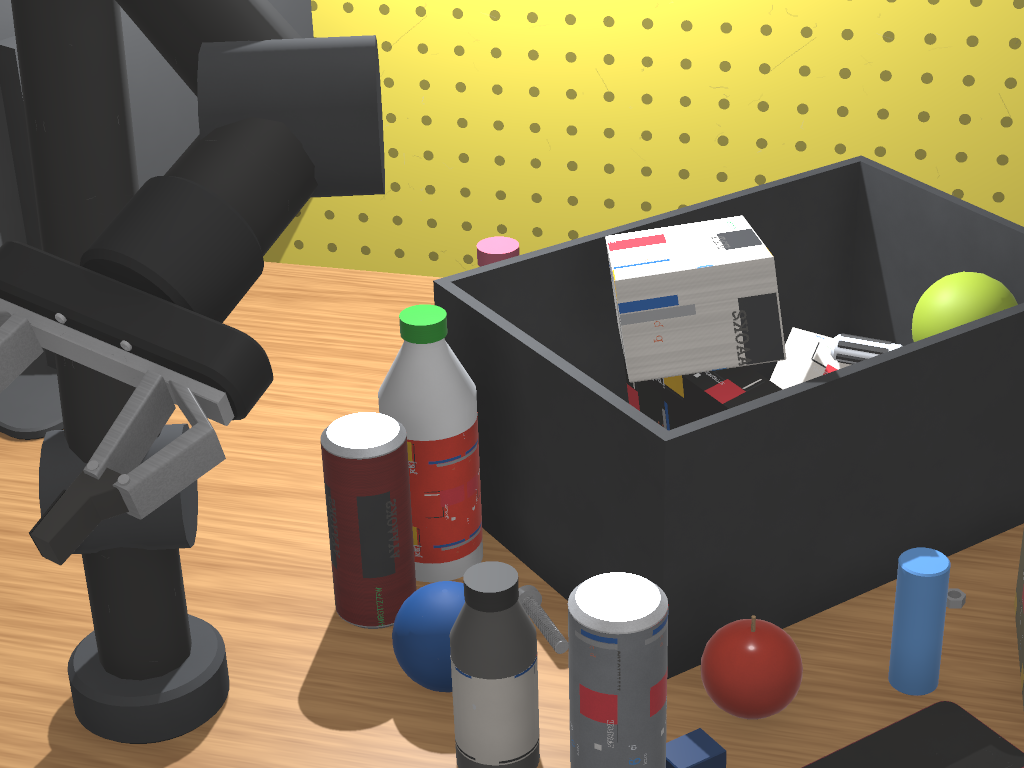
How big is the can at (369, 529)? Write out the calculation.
Actual size ≈ 14.0 cm
Endpoints: (361, 412), (377, 628)
Size in pixels = sqrt((377 - 361)^2 + (628 - 412)^2) = 217 px
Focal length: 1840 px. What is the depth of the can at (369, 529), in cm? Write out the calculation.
Distance = focal length * actual size / size in pixels = 1840 * 14.0 / 217 = 118.7 cm
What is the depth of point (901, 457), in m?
1.165
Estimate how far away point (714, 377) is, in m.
1.226
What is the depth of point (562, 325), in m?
1.304
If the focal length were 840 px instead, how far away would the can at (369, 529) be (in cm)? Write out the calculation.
Distance = focal length * actual size / size in pixels = 840 * 14.0 / 217 = 54.2 cm
